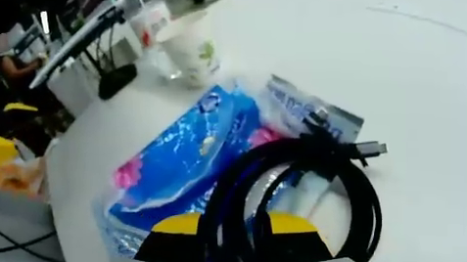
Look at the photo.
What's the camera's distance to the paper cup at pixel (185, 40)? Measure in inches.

7.9

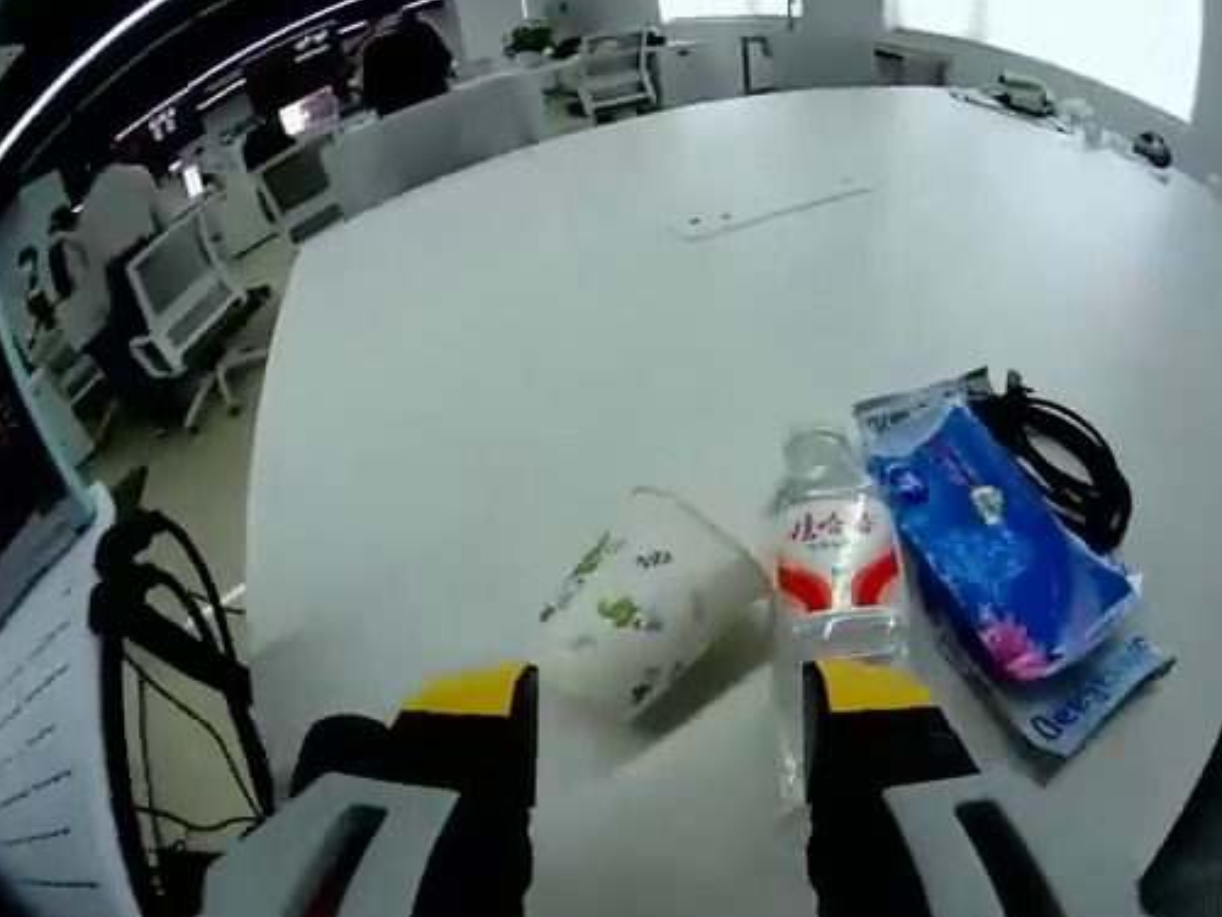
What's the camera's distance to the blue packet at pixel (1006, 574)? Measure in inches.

7.1

